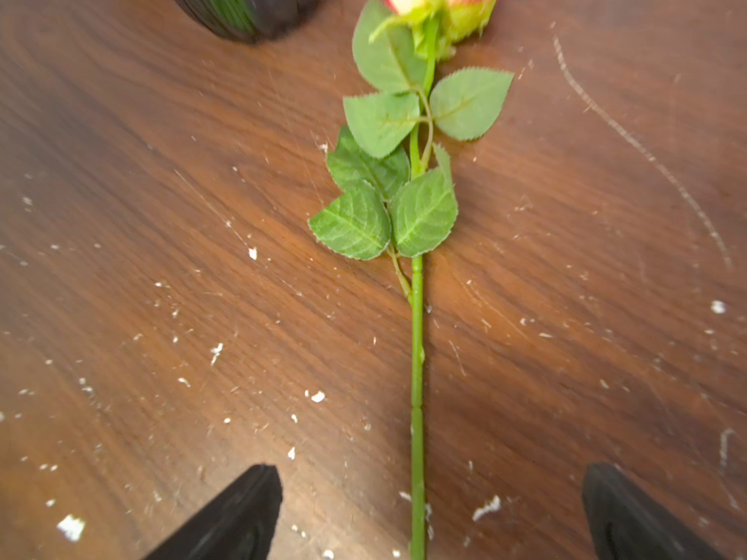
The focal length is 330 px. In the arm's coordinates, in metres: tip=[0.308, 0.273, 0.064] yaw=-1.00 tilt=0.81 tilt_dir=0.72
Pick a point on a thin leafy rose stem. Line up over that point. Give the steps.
Thin leafy rose stem: pixel (419, 162)
Where the gripper would land: (429, 462)
Offset right in the picture ~ -0.002 m
Offset up in the picture ~ 0.130 m
Picture right, in the arm's axes = (cos(yaw), sin(yaw)) = (cos(-1.00), sin(-1.00)) = (0.540, -0.841)
Picture up, in the arm's axes = (-sin(yaw), cos(yaw)) = (0.841, 0.540)
Move = offset right * picture right + offset up * picture up = -0.002 * (0.540, -0.841) + 0.130 * (0.841, 0.540) = (0.108, 0.072) m
New position = tip + move = (0.308, 0.273) + (0.108, 0.072) = (0.416, 0.345) m
Length of the move = sqrt(0.108**2 + 0.072**2) = 0.130 m
Lined up to begin with (within 0.02 m)? 0.130 >= 0.02, so no
